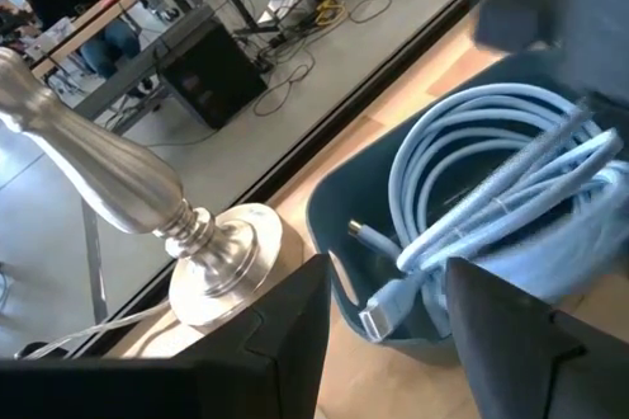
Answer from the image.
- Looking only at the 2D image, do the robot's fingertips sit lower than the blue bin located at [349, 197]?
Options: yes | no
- yes
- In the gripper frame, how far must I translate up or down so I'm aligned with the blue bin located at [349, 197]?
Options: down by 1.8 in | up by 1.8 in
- down by 1.8 in
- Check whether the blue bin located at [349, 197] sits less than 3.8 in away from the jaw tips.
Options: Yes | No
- No
